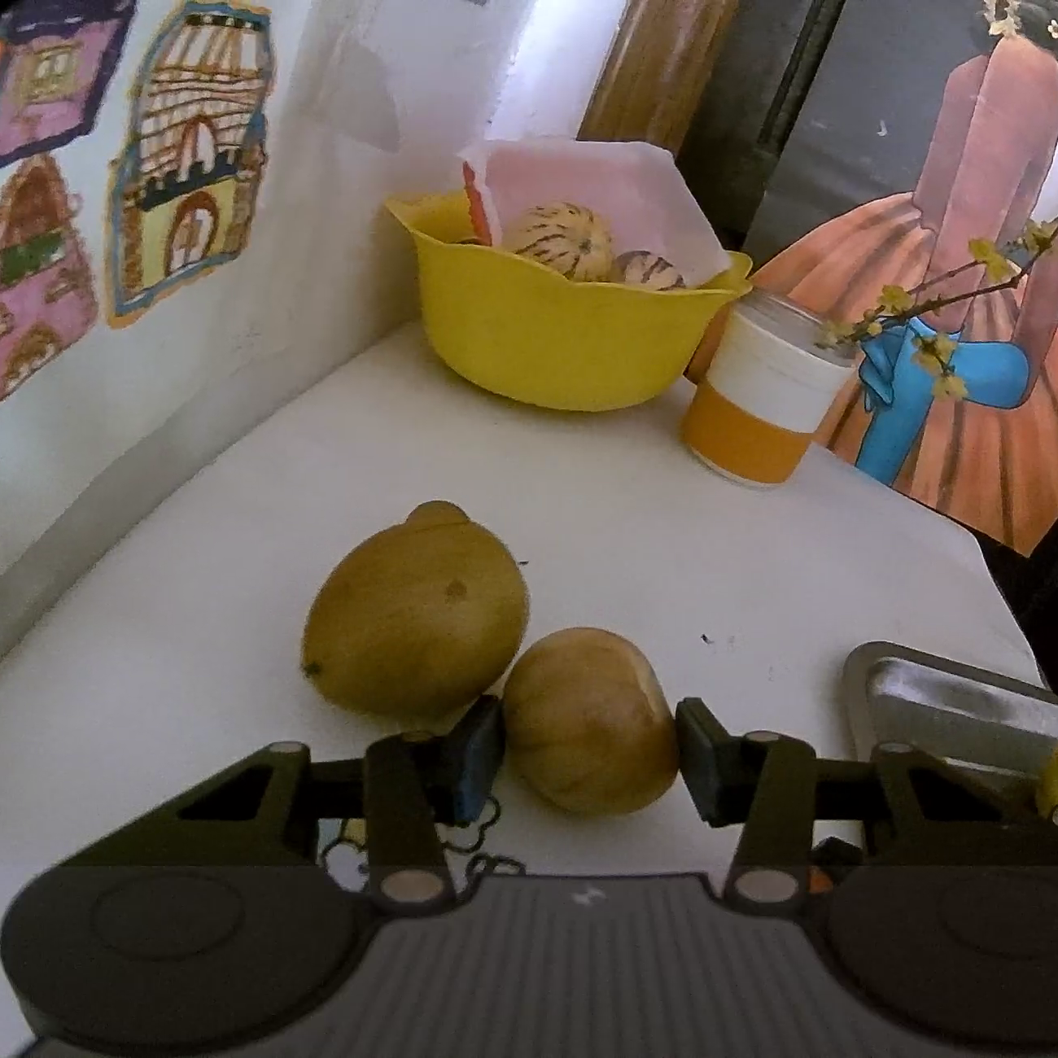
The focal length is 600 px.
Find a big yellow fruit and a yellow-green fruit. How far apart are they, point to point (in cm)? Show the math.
Big yellow fruit: pixel (591, 725), depth ≈ 13.4 cm
Yellow-green fruit: pixel (414, 626), depth ≈ 14.0 cm
Gap in the image plane ≈ 4.8 cm
Depth gap = 14.0 - 13.4 = 0.6 cm
Straight-line distance = √(gap in the image plane² + depth gap²) = √(4.8² + 0.6²) = 4.8 cm
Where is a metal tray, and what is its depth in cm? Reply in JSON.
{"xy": [993, 725], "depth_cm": 25.1}
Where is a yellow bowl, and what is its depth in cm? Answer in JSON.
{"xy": [523, 332], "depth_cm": 28.4}
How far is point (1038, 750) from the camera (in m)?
0.244
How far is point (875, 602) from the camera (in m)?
0.311
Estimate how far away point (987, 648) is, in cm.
32.0
